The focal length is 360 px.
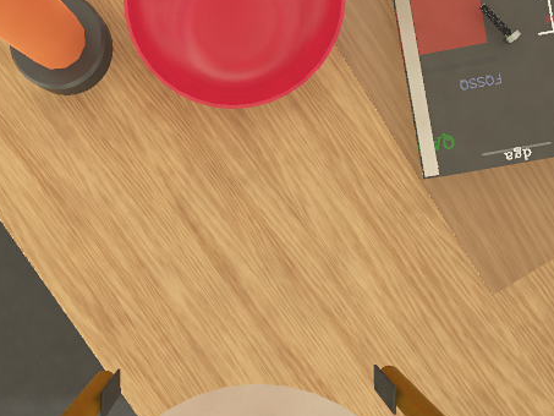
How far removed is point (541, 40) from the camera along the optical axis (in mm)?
333

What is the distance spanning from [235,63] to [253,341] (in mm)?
266

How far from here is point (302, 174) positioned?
0.35 meters

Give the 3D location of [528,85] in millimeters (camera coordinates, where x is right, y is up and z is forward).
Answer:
(213, 105, 333)

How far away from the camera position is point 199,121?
0.34 metres

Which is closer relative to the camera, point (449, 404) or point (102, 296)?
point (102, 296)

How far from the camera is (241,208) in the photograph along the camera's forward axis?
34.5cm

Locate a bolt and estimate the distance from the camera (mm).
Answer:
(500, 26), 322 mm

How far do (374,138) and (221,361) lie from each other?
10.17 inches

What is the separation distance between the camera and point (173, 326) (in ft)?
1.12

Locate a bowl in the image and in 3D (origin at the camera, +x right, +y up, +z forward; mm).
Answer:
(234, 4), at (-41, 192, 338)

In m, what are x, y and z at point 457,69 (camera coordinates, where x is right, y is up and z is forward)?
(0.153, 0.119, 0.328)

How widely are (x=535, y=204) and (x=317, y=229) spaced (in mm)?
204

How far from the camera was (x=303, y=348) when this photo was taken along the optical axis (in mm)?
351

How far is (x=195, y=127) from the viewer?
1.117ft

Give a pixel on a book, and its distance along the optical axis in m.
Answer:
[469,56], 0.328 m

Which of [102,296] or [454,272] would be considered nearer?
[102,296]

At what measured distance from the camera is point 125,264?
1.104ft

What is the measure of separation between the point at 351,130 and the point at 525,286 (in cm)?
22.0
